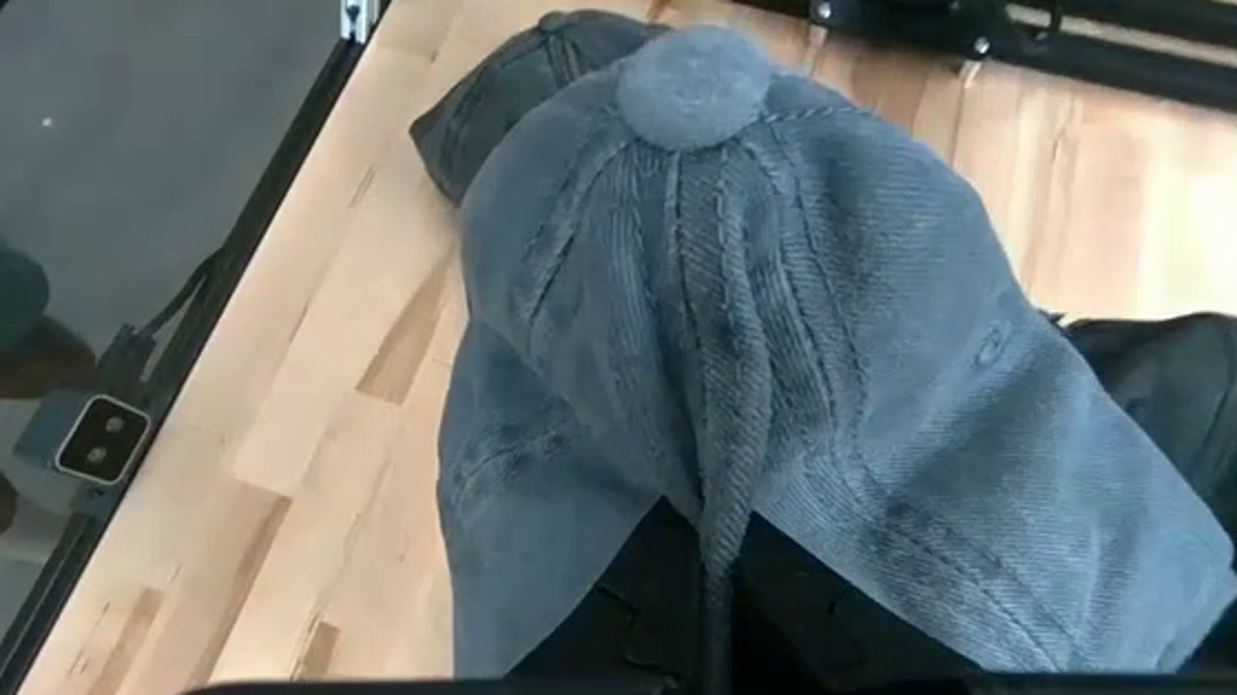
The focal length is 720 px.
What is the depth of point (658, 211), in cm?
10.1
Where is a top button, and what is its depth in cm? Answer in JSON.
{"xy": [689, 80], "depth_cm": 10.6}
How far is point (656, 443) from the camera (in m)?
0.098
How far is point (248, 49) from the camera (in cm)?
51.8
